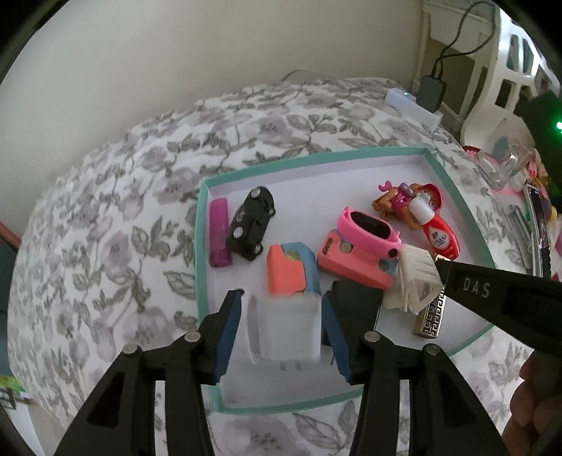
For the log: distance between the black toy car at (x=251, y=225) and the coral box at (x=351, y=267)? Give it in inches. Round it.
4 inches

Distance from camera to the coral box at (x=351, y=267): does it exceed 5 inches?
yep

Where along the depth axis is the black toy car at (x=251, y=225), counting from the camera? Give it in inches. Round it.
Depth: 8 inches.

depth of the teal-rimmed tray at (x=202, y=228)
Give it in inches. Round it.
Around 8 inches.

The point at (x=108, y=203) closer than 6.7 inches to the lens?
nope

